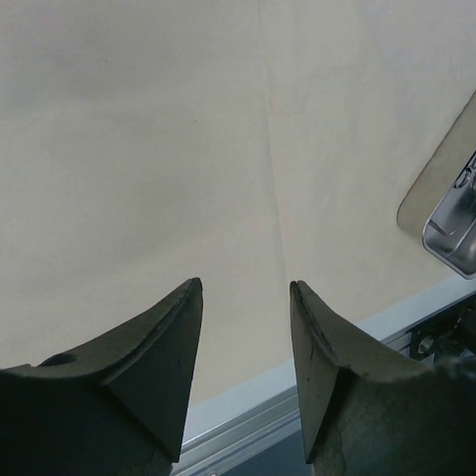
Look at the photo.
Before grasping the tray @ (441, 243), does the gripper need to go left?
no

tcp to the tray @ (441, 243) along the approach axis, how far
Still 9.0 in.

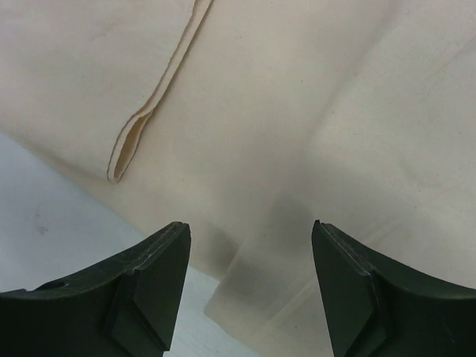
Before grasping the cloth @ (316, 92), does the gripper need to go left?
no

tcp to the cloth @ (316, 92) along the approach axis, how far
Still 4.0 in.

